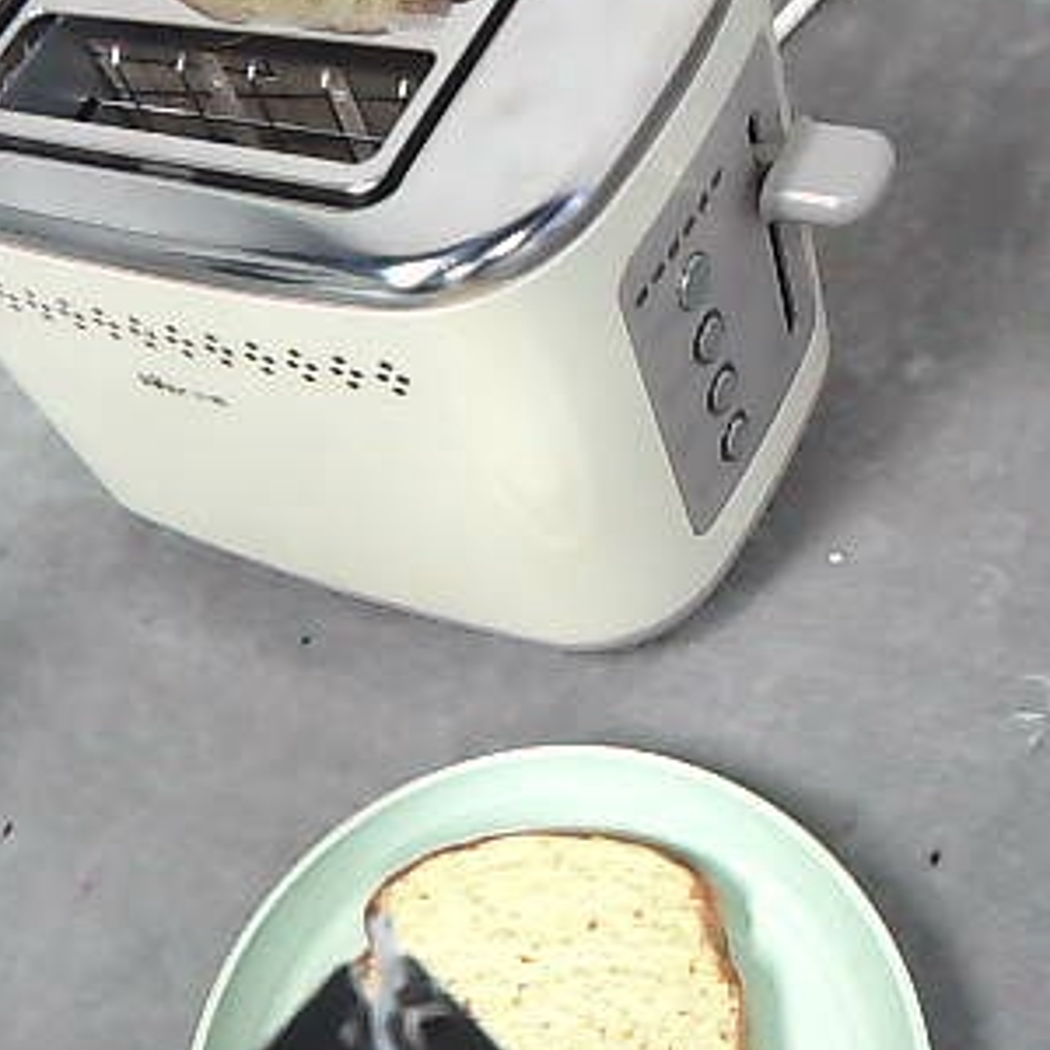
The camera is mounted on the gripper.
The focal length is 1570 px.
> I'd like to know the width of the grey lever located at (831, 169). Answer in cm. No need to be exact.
It's about 3 cm across.
